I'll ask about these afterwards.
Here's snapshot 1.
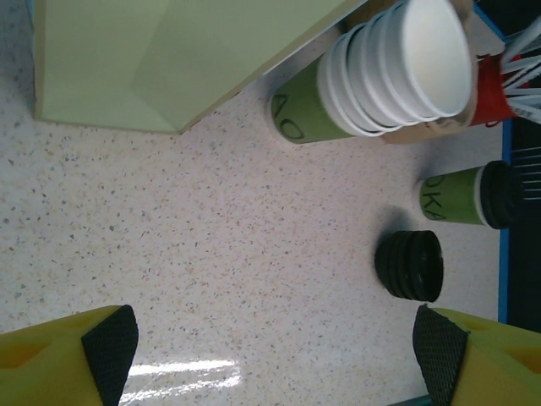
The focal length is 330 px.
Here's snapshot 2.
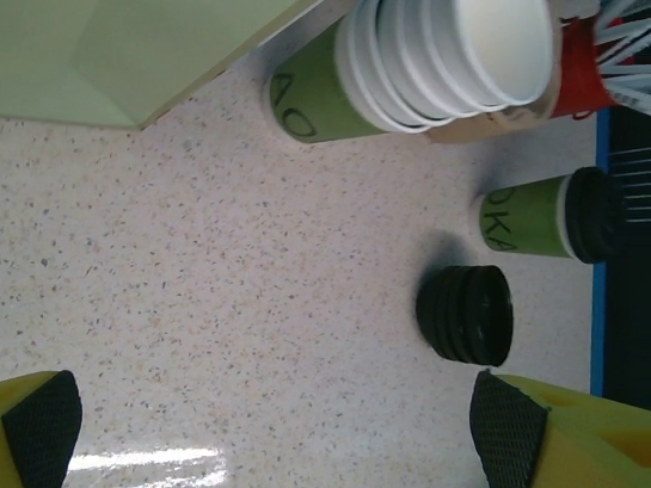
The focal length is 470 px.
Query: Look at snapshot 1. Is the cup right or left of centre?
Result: Right
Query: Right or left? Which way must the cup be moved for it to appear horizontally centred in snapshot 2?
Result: Left
